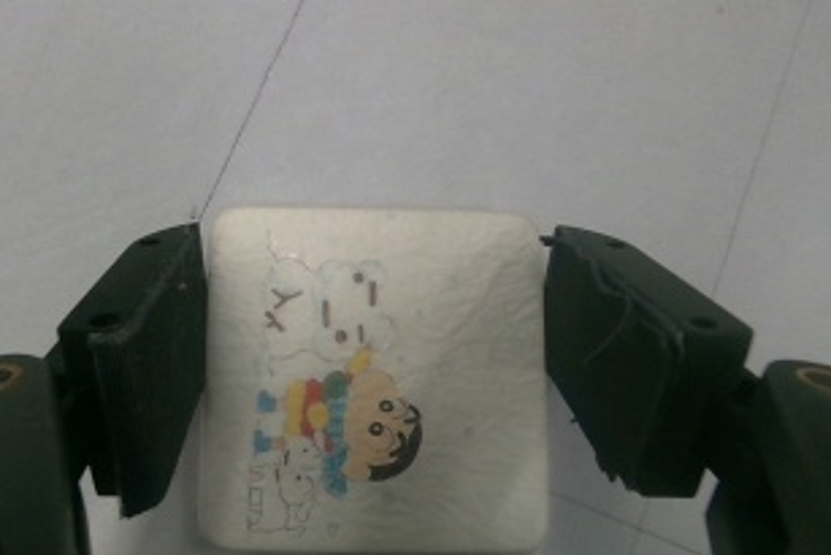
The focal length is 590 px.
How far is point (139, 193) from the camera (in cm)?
10.7
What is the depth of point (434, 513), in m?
0.088
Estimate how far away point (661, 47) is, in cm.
11.2
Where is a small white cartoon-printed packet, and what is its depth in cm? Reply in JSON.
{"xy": [372, 437], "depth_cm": 8.8}
